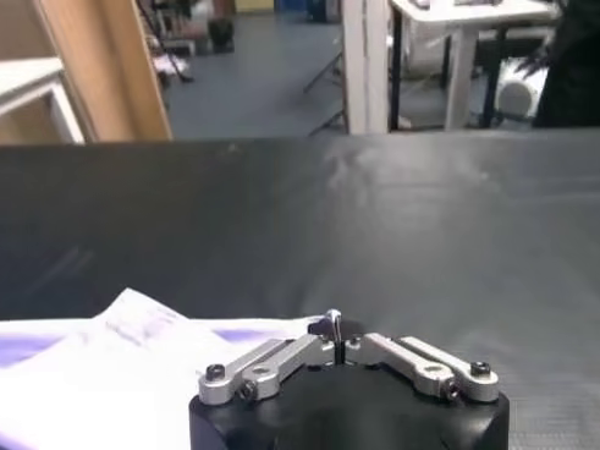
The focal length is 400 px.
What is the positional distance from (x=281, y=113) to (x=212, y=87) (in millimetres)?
1031

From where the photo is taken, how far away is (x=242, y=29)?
5.79m

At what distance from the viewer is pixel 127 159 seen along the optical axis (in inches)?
19.56

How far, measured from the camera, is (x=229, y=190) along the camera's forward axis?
412 mm

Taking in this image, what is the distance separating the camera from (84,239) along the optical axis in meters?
0.37

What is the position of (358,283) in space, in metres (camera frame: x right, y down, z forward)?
(0.042, 0.042, 0.287)

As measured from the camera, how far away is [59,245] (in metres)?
0.36

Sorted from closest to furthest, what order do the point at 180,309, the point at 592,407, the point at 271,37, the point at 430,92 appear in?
the point at 592,407, the point at 180,309, the point at 430,92, the point at 271,37

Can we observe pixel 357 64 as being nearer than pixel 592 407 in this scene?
No

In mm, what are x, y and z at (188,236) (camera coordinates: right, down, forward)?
(-96, 10, 353)

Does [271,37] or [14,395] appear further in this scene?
[271,37]

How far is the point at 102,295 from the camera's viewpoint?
304 millimetres

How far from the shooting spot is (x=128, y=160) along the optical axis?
0.49 m

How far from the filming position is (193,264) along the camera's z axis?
0.32m

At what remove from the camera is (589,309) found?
0.24 m

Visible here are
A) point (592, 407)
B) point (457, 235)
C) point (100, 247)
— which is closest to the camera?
point (592, 407)

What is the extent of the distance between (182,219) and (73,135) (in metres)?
1.00

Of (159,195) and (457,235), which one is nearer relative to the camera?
(457,235)

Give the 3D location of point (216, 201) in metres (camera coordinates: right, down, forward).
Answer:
(-0.081, -0.023, 0.397)

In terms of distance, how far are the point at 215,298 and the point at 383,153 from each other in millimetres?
255

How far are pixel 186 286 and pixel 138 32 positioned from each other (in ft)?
6.37

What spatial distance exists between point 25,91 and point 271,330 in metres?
1.05

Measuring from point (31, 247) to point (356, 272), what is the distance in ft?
0.95
